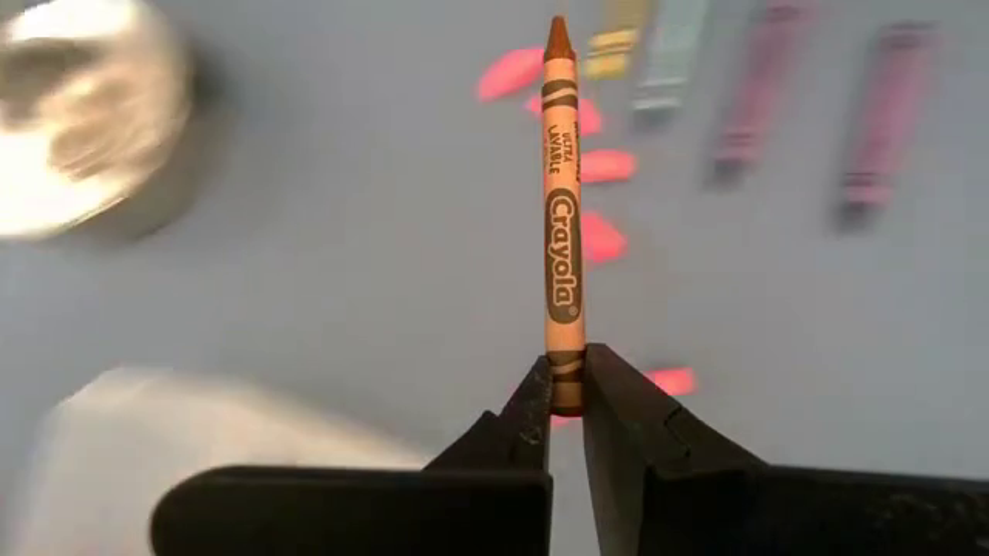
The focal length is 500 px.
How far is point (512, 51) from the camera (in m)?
0.245
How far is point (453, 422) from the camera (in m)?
0.225
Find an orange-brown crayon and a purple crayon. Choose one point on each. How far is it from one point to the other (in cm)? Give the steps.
Orange-brown crayon: pixel (561, 130), depth ≈ 10.3 cm
Purple crayon: pixel (904, 48), depth ≈ 21.3 cm
Difference in the image plane ≈ 17.6 cm
Depth difference = 21.3 − 10.3 = 11.0 cm
Distance = √(difference in the image plane² + depth difference²) = √(17.6² + 11.0²) = 20.8 cm
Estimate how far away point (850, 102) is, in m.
0.214
